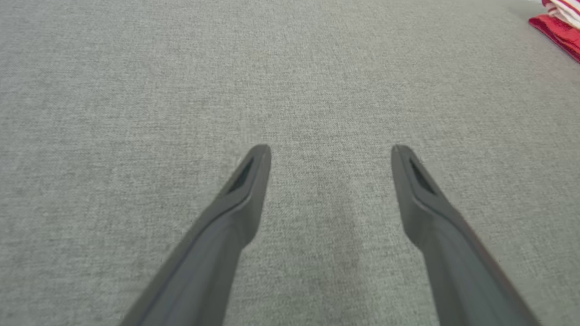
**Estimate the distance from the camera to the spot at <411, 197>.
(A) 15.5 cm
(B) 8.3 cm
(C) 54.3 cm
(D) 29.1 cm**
B

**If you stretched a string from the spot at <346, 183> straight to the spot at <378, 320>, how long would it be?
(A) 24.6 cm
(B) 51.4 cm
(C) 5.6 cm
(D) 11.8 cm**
C

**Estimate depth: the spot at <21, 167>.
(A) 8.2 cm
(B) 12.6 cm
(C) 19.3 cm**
B

